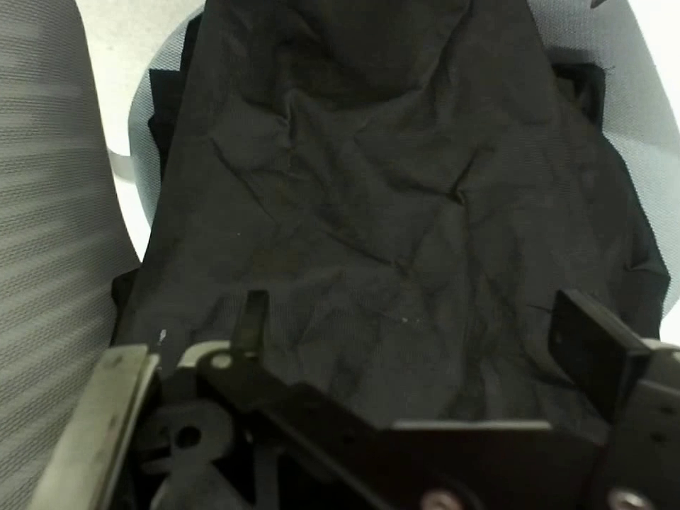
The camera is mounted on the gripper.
Pixel (347, 477) sits 7.5 cm from the camera.
Pixel (372, 421) sits 24.9 cm from the camera.
Pixel (175, 359) sits 24.7 cm from the camera.
Pixel (443, 67) sits 26.7 cm from the camera.
Pixel (484, 291) sits 26.6 cm from the camera.
